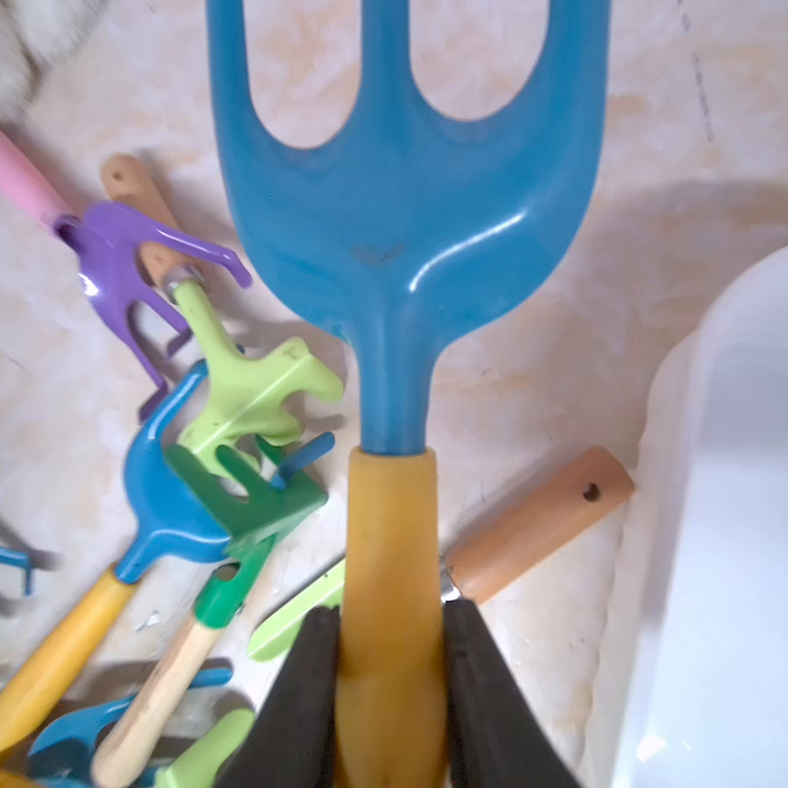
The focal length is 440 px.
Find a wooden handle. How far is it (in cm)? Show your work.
Pixel: (586, 490)
Endpoints: (455, 583), (621, 465)
Apparent span = sqrt((621 - 455)^2 + (583 - 465)^2) = 204 px
True span: about 7.9 cm
Depth = focal length * true span / apparent span = 440 * 7.9 / 204 = 17.0 cm
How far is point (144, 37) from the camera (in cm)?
26.7
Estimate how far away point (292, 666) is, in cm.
6.8
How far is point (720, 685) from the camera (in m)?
0.17
